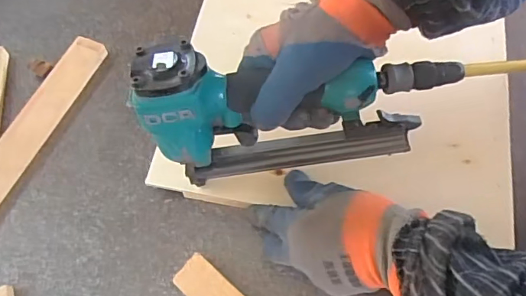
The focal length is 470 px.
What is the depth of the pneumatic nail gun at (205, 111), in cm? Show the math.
Opposite edges: (138, 123), (380, 84)
Real size: about 21.4 cm
Apparent size = sqrt((380 - 138)^2 + (123 - 84)^2) = 245 px
Distance = focal length * real size / apparent size = 470 * 21.4 / 245 = 41.1 cm
